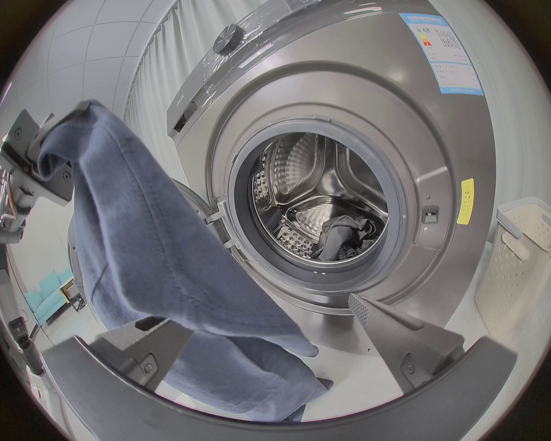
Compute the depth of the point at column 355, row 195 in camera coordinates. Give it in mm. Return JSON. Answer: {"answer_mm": 434}
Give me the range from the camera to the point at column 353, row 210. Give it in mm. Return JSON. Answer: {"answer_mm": 457}
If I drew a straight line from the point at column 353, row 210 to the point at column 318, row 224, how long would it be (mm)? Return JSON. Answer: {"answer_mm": 149}
